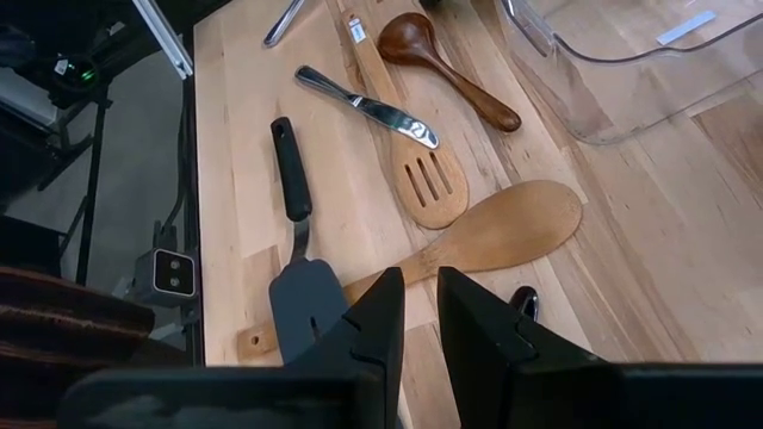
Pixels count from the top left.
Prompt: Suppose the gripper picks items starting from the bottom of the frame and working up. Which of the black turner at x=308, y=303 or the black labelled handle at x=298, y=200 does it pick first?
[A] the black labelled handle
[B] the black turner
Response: B

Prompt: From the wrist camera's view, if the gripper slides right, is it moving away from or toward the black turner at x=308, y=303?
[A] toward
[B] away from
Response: B

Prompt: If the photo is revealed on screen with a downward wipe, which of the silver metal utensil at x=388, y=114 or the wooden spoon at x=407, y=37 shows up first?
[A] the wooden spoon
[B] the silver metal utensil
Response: A

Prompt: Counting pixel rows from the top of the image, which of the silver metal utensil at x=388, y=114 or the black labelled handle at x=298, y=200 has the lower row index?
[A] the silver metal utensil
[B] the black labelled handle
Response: A

